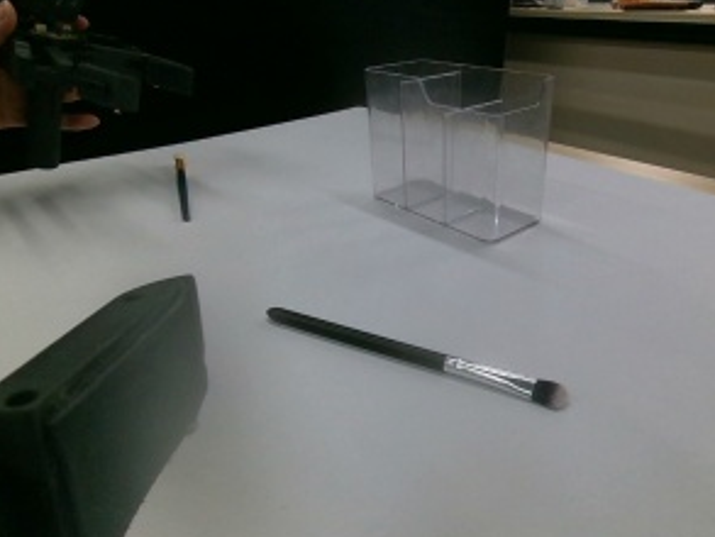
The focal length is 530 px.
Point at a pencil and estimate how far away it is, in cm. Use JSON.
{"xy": [181, 189], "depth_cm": 43.5}
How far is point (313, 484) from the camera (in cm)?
18.6
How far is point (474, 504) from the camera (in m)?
0.18
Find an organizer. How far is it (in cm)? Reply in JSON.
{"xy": [459, 150], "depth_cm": 33.8}
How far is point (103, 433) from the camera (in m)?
0.06
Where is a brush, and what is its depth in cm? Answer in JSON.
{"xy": [420, 357], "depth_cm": 24.1}
